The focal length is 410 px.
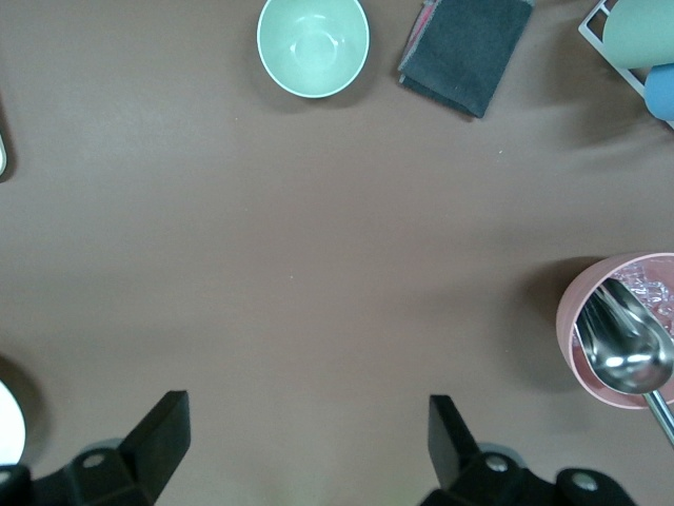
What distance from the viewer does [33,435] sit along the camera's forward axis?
0.593 m

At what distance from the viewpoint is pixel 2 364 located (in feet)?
1.860

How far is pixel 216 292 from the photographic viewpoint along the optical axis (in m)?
0.545

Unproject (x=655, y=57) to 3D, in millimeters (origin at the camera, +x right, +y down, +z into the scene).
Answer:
(317, -198, 407)

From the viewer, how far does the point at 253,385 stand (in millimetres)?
577

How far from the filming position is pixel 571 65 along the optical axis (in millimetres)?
485

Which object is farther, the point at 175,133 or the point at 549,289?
the point at 549,289

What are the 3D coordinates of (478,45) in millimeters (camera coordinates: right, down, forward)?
(158, -237, 459)

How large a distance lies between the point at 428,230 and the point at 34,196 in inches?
19.92

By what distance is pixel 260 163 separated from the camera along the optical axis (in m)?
0.508

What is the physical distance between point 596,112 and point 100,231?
644 millimetres

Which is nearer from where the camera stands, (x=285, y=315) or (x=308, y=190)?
(x=308, y=190)

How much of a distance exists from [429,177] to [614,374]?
0.333 m

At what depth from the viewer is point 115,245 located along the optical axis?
1.737 feet

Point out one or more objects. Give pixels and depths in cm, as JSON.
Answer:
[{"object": "metal spoon", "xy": [621, 332], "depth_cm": 50.1}]

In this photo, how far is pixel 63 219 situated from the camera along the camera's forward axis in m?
0.521

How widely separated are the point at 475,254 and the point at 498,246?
1.26 inches

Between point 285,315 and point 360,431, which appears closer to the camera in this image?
point 285,315
